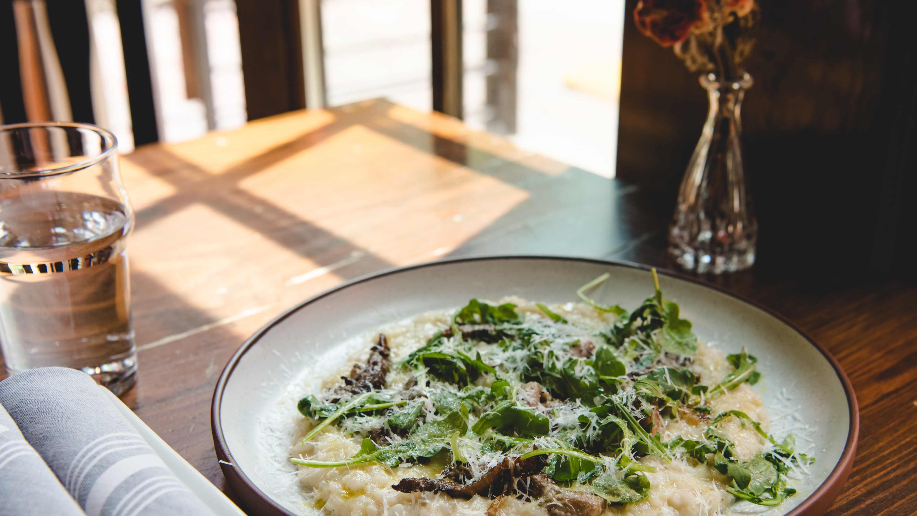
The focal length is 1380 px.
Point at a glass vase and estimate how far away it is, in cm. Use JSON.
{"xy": [715, 189], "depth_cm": 83.9}
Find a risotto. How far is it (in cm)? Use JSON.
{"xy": [535, 433], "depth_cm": 61.7}
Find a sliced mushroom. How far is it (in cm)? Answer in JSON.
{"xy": [483, 484], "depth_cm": 58.5}
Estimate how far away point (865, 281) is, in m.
0.840
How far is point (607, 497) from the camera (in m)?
0.574
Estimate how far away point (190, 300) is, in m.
0.810
